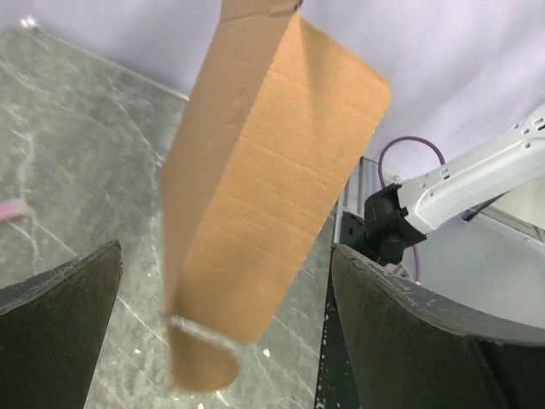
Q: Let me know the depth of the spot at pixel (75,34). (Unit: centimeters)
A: It's roughly 72.9 centimeters from the lens.
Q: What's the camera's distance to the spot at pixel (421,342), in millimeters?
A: It's 78 millimeters away.
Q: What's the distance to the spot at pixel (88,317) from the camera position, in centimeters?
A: It's about 11.2 centimeters away.
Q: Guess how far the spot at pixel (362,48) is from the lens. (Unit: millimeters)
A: That's 666 millimeters.
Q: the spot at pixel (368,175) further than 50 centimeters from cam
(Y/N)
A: Y
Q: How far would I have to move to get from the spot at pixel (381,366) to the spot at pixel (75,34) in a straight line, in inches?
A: Around 34.0 inches, point to point.
